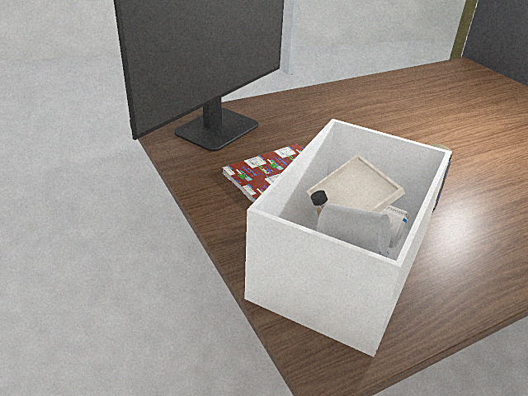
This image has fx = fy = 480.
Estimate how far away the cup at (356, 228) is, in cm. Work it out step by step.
True span ≈ 11.9 cm
Edge pixels: (317, 221), (390, 235)
Apparent span = √((390 - 317)² + (235 - 221)²) = 74 px
Distance = focal length × true span / apparent span = 480 × 11.9 / 74 = 77.2 cm
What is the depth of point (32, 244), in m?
2.131
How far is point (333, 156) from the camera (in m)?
1.112
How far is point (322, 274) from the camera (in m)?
0.796
